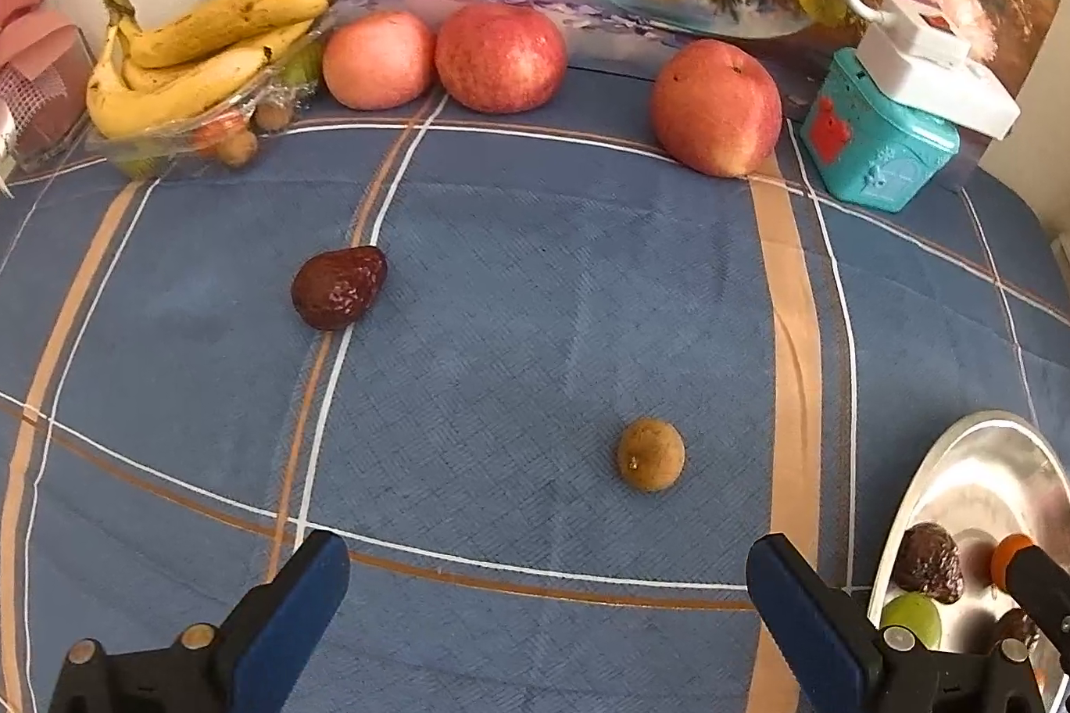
(1) After a pan to centre the teal tin near 875,144 that goes twice as far as needed, on which side of centre does the teal tin near 875,144 end up, left or right?
Solution: left
(2) Would light from a torch held at the small brown longan near 652,456 have to travel left or right across the picture to reach the dark red date near 339,288?
Solution: left
(3) When swapping the dark red date near 339,288 and the small brown longan near 652,456, which object travels toward the right of the frame: the dark red date near 339,288 or the small brown longan near 652,456?
Solution: the dark red date
